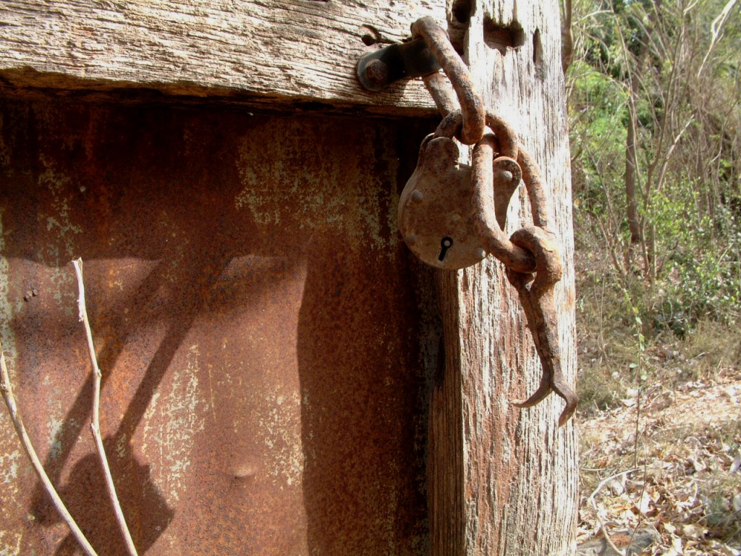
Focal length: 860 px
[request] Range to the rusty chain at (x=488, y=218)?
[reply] 40.3 centimetres
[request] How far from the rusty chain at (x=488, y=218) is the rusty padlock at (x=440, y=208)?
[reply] 6.5 centimetres
